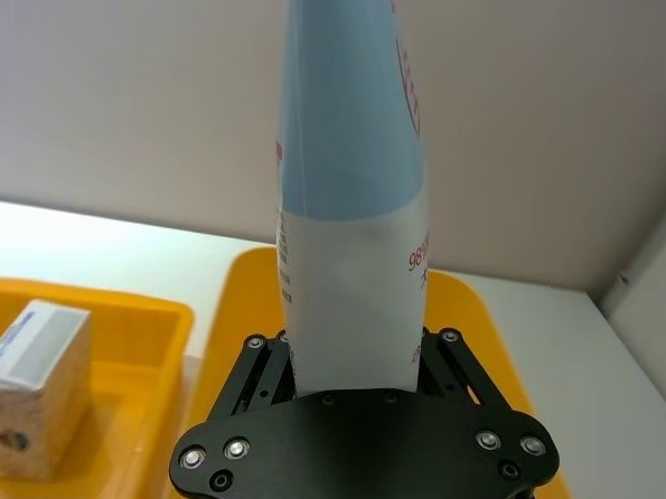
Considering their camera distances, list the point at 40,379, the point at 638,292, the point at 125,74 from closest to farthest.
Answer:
the point at 40,379
the point at 125,74
the point at 638,292

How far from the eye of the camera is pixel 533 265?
533 millimetres

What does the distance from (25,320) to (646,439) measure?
49.4 cm

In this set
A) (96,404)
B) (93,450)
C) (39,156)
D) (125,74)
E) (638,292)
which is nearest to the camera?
(93,450)

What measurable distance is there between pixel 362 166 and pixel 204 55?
0.36 meters

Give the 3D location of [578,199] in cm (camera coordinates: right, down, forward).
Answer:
(26.9, -5.5, 47.7)

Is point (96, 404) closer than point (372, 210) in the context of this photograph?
No

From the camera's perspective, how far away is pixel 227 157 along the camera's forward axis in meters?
0.46

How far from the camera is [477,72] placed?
0.40 metres

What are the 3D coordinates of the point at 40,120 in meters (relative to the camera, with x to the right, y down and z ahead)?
(-0.289, -0.128, 0.434)

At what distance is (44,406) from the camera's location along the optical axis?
229 millimetres

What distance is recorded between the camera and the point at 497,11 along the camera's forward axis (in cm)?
37.2

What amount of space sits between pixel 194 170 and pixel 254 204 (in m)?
0.07

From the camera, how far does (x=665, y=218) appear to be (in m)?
0.49

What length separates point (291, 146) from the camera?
0.307ft

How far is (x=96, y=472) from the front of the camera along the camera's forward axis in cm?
28.0

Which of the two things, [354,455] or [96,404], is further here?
[96,404]

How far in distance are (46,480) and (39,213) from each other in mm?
307

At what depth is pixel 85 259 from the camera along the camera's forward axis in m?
0.44

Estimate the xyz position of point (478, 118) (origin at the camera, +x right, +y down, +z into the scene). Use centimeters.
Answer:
(14.2, -12.8, 42.6)

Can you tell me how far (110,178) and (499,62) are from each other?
40.9 cm

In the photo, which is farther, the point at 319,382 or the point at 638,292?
the point at 638,292

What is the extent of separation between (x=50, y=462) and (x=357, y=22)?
0.30 meters
